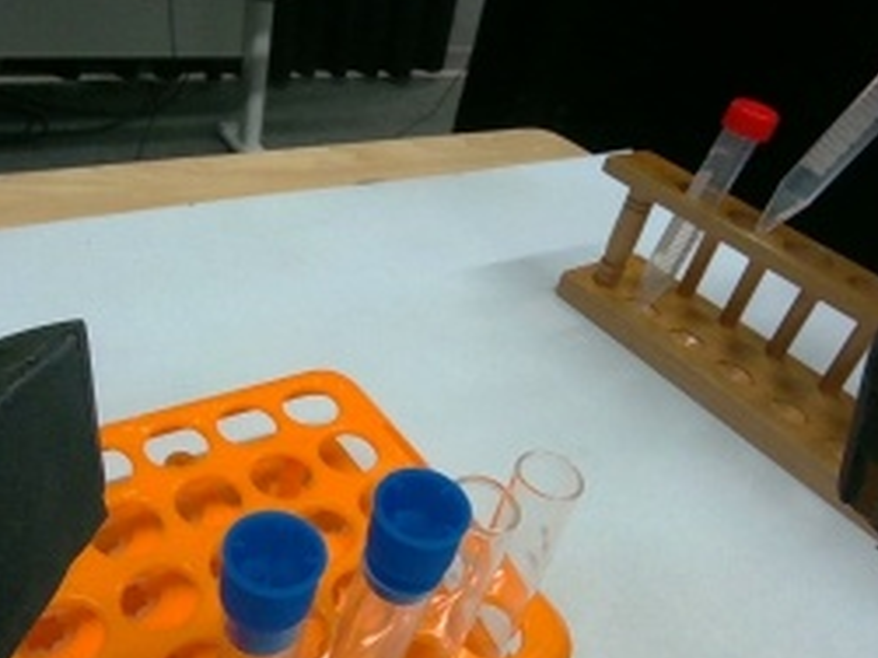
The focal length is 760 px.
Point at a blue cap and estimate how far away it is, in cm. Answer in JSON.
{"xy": [271, 540], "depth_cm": 12.0}
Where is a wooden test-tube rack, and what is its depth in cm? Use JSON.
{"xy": [778, 400], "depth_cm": 36.3}
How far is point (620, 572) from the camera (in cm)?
27.7
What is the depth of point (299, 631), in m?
0.122
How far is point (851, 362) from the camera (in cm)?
36.3
